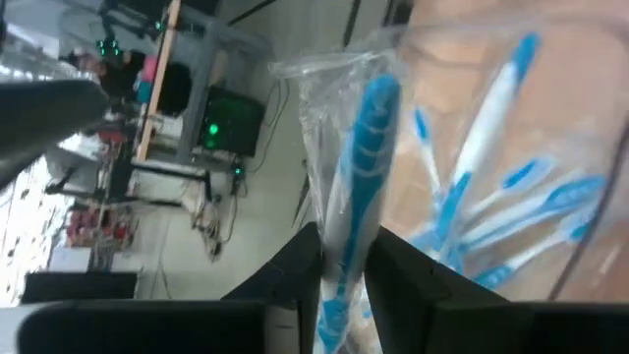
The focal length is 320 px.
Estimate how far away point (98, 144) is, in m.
2.857
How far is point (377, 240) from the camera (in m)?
0.089
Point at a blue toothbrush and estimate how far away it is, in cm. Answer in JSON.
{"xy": [575, 193], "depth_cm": 16.7}
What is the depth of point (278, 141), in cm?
252.0
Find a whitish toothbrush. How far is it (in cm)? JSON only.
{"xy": [507, 83], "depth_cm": 22.6}
